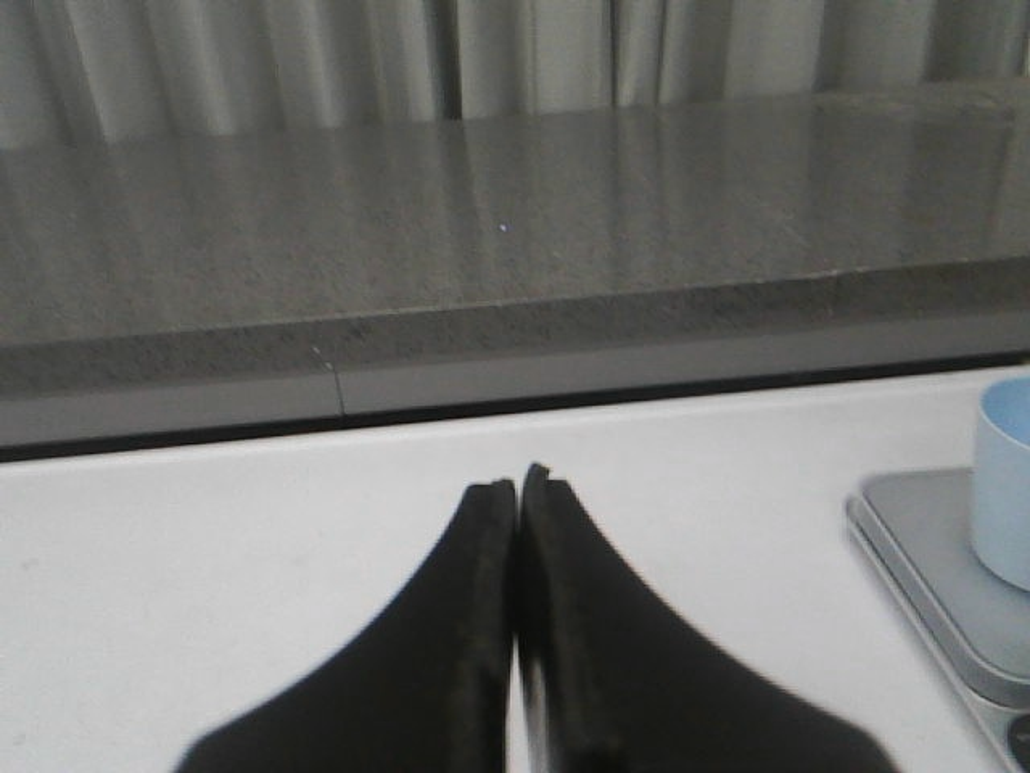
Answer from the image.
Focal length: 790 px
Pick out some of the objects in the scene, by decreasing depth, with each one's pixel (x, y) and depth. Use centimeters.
- gray curtain: [73, 71], 106.2 cm
- gray kitchen scale: [914, 527], 42.3 cm

